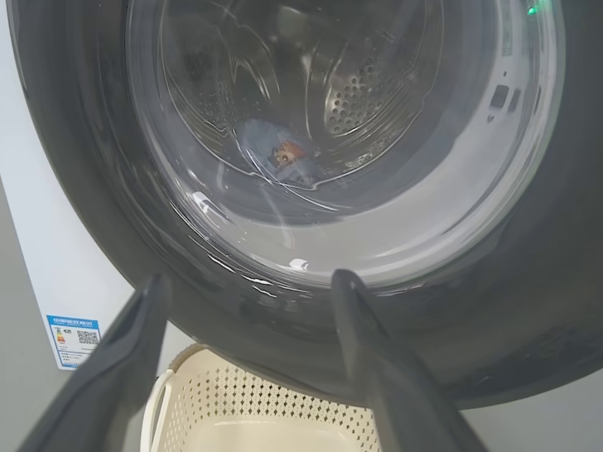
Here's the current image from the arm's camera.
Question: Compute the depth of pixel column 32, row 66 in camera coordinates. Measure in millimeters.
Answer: about 261 mm

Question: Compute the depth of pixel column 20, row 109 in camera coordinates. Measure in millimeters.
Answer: about 327 mm

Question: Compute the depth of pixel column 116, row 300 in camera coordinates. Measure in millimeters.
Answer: about 460 mm

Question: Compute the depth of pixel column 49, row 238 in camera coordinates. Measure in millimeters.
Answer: about 404 mm

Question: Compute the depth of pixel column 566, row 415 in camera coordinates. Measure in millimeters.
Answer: about 640 mm

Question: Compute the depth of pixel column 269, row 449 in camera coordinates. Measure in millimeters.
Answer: about 528 mm

